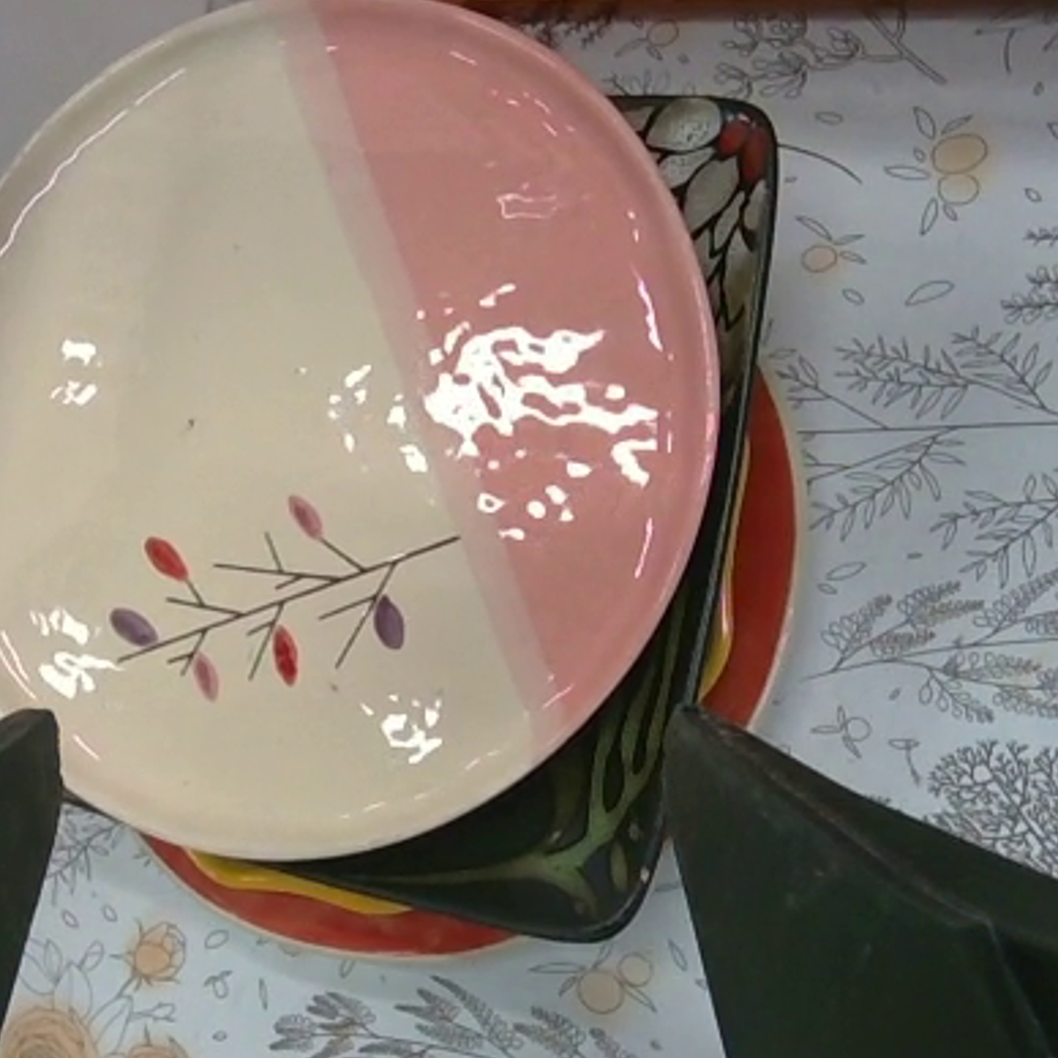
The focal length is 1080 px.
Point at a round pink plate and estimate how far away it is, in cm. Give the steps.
Position in the image: (320, 407)
Edge pixels: (188, 847), (448, 8)
Apparent size = sqrt((448 - 188)^2 + (847 - 8)^2) = 878 px
Actual size ≈ 20.6 cm
Distance = focal length * actual size / apparent size = 1080 * 20.6 / 878 = 25.3 cm
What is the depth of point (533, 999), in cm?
27.9
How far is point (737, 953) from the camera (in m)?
0.120
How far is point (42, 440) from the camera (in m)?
0.281
